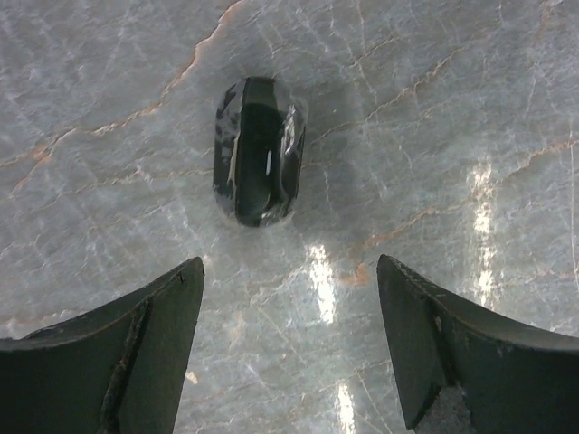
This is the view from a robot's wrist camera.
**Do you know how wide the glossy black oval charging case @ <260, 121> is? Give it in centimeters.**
Approximately 3.8 cm

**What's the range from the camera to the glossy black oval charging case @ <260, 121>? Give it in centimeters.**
Approximately 14.4 cm

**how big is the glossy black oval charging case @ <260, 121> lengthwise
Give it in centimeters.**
Approximately 6.4 cm

